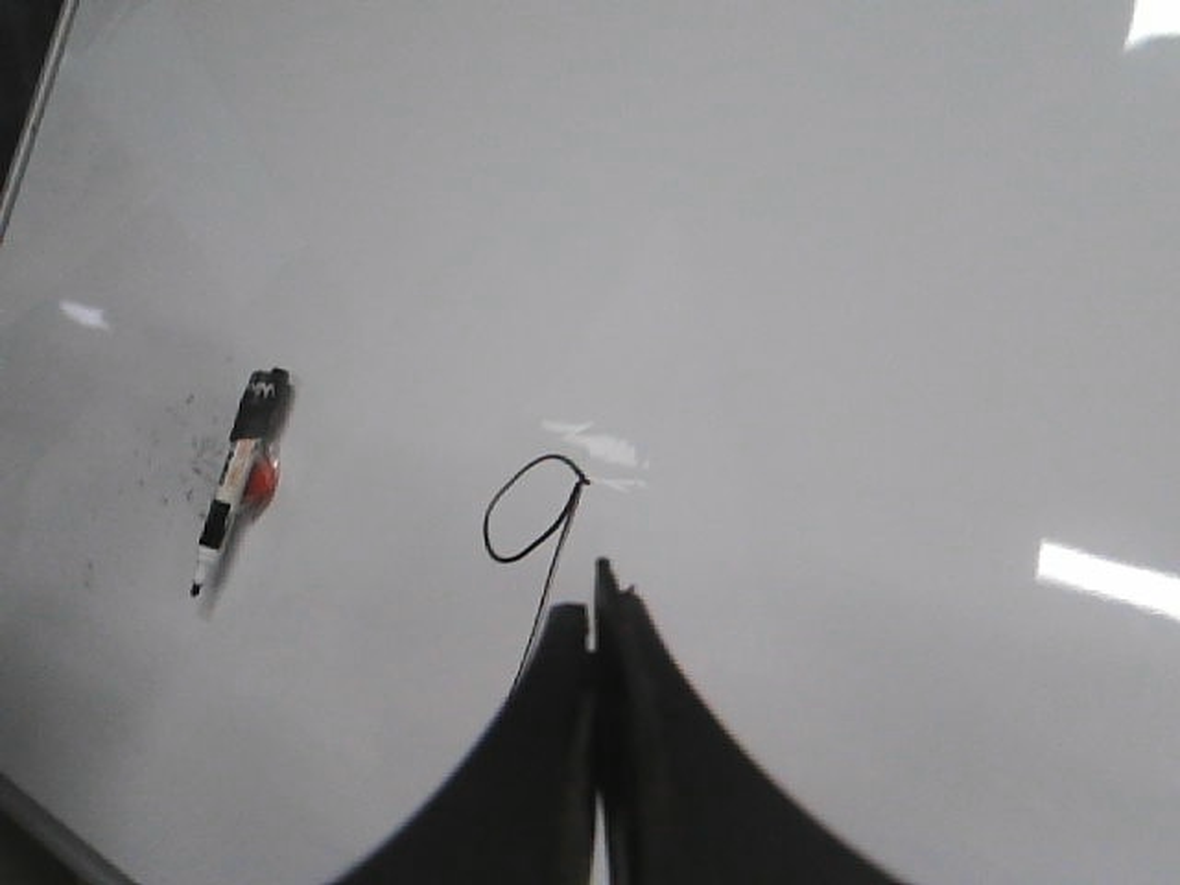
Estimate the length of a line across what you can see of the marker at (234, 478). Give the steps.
Real size ≈ 14.8 cm
Opposite edges: (192, 593), (276, 369)
Size in the image = √((276 - 192)² + (593 - 369)²) = 239 px
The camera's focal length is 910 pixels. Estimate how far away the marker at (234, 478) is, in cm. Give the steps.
Distance from the camera = focal length × real size / size in the image = 910 × 14.8 / 239 = 56.4 cm
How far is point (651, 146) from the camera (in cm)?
48.0
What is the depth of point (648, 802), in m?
0.07
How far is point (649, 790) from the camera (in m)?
0.07
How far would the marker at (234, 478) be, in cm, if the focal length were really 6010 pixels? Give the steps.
Distance from the camera = focal length × real size / size in the image = 6010 × 14.8 / 239 = 372.2 cm
